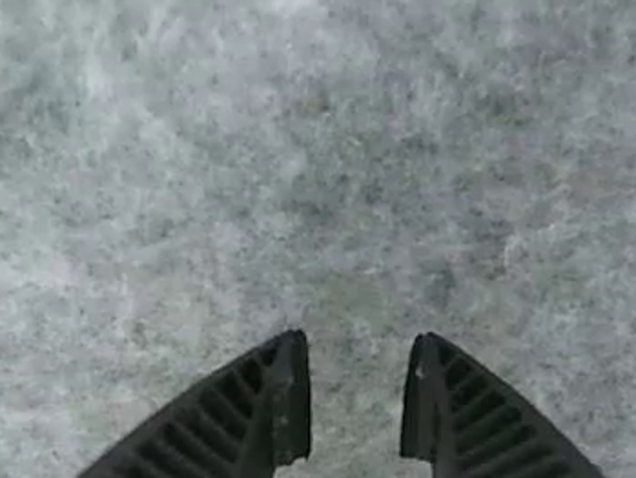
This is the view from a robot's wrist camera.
Prompt: Which is nearest the camera out of pixel (516,438) and pixel (206,199)?
Response: pixel (516,438)

